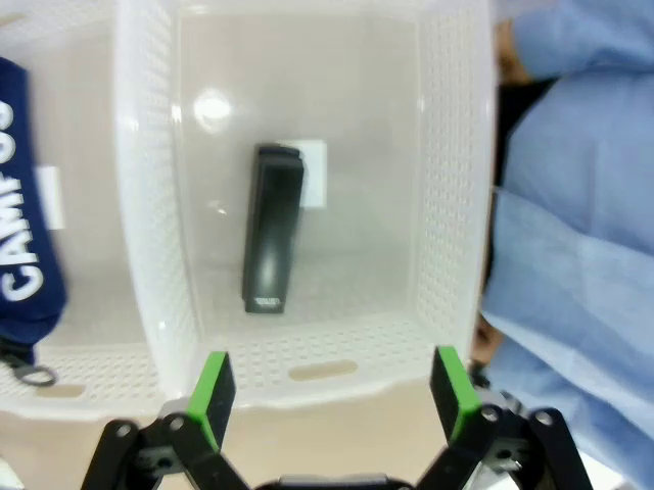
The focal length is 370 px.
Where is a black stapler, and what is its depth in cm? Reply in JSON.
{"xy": [273, 230], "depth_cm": 22.7}
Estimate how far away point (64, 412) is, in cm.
20.8
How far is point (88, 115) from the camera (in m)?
0.217
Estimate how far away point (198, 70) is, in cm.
22.8
